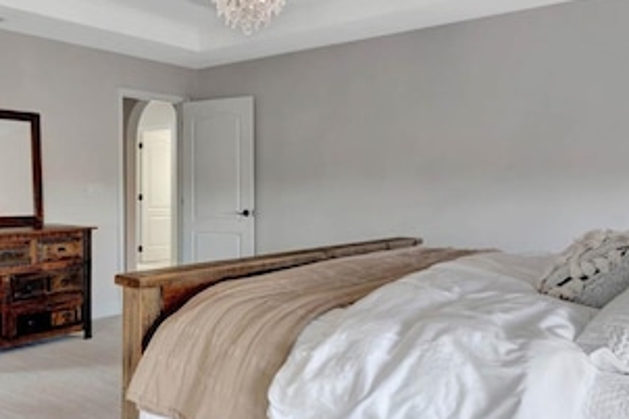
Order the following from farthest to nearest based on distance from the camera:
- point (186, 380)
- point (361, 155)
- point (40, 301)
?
point (361, 155)
point (40, 301)
point (186, 380)

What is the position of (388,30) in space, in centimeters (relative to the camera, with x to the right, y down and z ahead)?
(53, -137, 509)

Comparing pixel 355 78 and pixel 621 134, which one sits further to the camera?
pixel 355 78

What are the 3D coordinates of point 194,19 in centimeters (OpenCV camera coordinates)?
(-102, -160, 534)

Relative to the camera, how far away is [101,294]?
544cm

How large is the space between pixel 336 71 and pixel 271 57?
0.70m

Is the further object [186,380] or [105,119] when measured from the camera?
[105,119]

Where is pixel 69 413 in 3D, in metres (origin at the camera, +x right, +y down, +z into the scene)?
(-1.24, 1.03, 3.08)

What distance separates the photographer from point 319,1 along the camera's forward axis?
4.88 m

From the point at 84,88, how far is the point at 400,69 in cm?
261

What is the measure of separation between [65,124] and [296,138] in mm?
2000

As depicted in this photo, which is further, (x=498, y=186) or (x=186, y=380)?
(x=498, y=186)

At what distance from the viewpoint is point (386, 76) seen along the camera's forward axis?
525cm

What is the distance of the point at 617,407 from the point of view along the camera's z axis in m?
1.34

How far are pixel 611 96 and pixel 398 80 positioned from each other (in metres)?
1.46

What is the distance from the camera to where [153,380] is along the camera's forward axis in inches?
71.9

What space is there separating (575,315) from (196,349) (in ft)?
3.32

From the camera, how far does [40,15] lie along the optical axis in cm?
437

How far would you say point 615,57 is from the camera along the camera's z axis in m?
4.43

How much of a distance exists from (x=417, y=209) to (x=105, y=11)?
2.86 meters

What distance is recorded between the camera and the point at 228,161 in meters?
6.08

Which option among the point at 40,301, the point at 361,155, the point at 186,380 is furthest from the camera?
the point at 361,155

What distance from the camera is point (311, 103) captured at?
5.64 m
